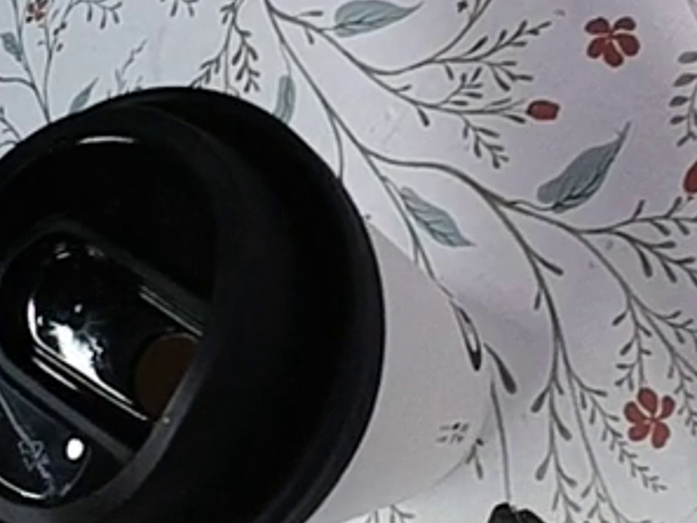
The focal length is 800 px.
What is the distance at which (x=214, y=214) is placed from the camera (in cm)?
11.4

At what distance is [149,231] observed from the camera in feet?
0.410

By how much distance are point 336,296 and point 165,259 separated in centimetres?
2.7

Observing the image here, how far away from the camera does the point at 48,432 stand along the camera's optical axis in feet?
0.376

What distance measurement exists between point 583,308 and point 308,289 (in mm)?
116

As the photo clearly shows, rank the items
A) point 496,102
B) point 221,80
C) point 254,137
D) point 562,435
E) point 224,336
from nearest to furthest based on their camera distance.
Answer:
point 224,336
point 254,137
point 562,435
point 496,102
point 221,80

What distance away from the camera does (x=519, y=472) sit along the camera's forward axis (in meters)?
0.206

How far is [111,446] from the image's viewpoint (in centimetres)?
10.9

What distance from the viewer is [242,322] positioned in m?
0.105

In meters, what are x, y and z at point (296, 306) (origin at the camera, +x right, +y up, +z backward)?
(-0.007, -0.006, -0.113)

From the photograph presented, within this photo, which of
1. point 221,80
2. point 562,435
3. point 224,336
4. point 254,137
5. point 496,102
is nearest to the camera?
point 224,336

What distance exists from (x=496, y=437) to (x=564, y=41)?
114mm

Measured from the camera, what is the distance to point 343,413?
0.112 meters

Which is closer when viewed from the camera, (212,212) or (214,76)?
(212,212)

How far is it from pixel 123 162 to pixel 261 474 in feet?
0.178

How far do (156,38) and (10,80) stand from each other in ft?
0.304

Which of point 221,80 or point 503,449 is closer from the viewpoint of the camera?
point 503,449

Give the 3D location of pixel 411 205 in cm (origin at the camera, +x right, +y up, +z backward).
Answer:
(1.9, 1.7, -23.9)

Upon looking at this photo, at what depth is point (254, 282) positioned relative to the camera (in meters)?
0.108

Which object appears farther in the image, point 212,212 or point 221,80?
point 221,80

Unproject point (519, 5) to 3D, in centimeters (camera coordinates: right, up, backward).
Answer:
(5.4, 7.7, -23.5)

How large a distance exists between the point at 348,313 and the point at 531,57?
5.64 inches

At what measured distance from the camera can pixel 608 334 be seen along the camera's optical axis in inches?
8.01
